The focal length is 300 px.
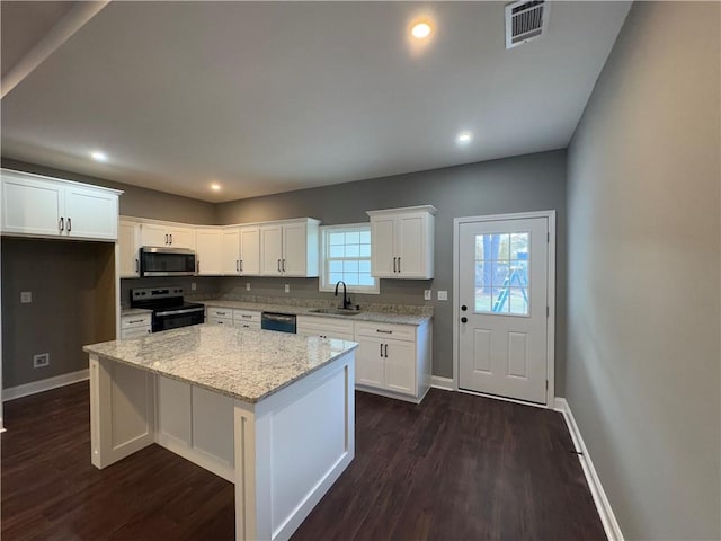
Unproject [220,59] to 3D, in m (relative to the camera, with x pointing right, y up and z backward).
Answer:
(-0.84, 1.26, -1.78)

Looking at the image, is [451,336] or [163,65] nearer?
[163,65]

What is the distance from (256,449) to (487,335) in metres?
2.83

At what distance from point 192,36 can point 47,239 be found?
3088 mm

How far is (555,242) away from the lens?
3.14 m

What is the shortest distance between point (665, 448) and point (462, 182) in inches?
119

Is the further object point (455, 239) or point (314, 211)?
point (314, 211)

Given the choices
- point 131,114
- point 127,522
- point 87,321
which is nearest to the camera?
point 127,522

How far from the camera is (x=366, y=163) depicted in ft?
11.8

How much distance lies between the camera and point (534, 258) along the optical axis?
3.22 m

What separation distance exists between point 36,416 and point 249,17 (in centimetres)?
403

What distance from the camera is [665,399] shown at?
1147 mm

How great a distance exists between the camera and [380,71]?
1880 millimetres

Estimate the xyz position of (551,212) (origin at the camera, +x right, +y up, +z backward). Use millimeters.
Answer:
(2020, 614, -3154)

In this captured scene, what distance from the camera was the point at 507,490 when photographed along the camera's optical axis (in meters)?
2.00

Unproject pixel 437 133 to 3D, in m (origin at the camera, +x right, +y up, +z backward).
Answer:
(0.71, 1.26, -2.75)

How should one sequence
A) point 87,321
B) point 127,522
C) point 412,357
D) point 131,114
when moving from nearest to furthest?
point 127,522, point 131,114, point 412,357, point 87,321

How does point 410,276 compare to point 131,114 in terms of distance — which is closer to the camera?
point 131,114

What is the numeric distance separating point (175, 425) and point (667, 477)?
292 centimetres

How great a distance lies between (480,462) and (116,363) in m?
2.83

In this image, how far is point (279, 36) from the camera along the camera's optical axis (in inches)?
63.2

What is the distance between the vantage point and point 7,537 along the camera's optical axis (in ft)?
5.38

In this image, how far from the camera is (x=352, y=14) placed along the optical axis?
146 centimetres
